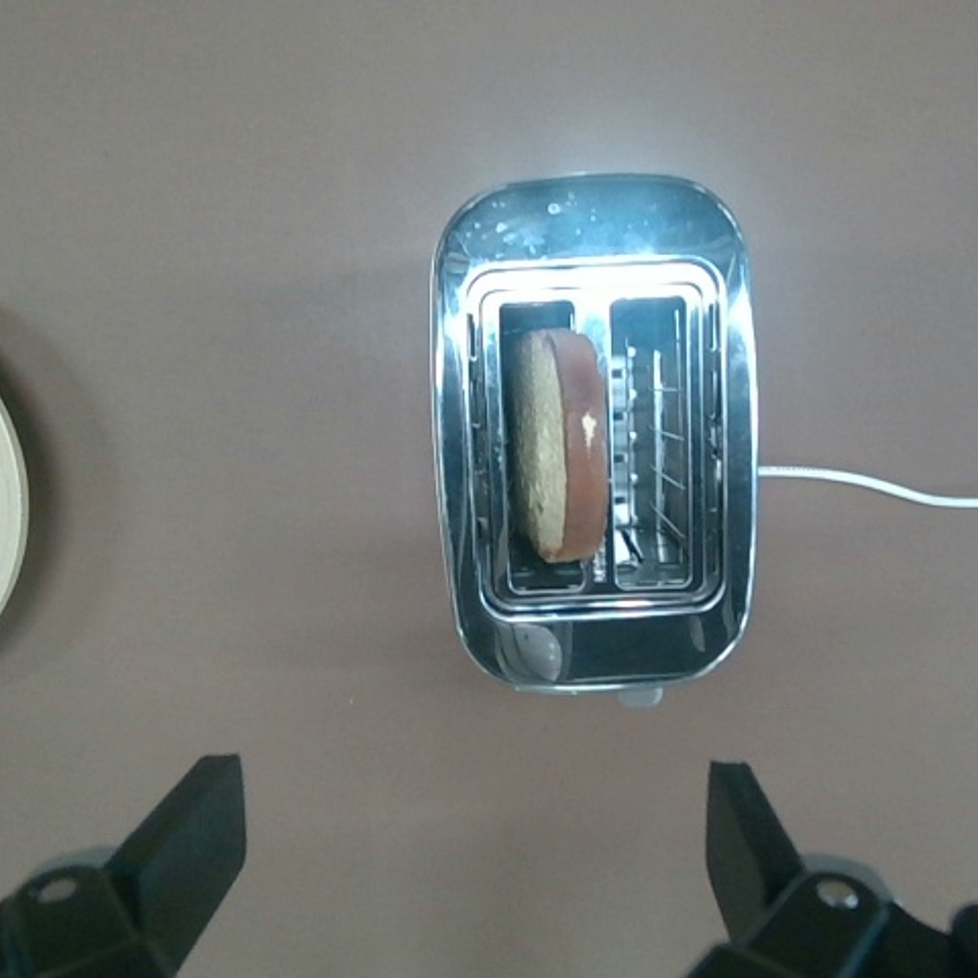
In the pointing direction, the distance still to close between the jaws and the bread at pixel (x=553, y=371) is 7.3 inches.
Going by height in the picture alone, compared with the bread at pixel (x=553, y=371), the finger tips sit lower.
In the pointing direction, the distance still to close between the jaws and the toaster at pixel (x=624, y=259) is 8.6 inches.
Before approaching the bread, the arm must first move 0.8 inches to the right and 3.6 inches up.
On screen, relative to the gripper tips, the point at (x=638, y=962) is lower.
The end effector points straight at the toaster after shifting 2.1 inches to the right and 5.6 inches up.
